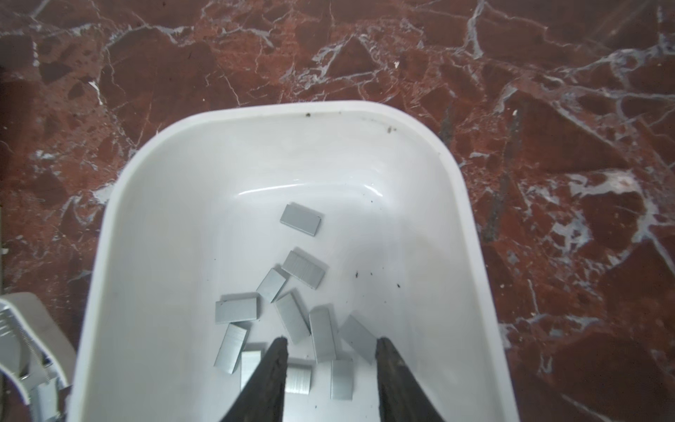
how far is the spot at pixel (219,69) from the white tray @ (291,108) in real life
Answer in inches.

roughly 5 inches

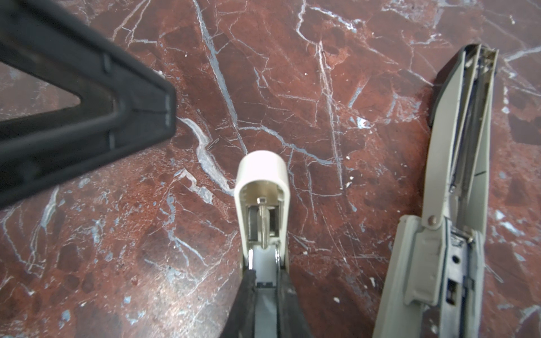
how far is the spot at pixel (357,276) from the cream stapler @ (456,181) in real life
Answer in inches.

roughly 3 inches

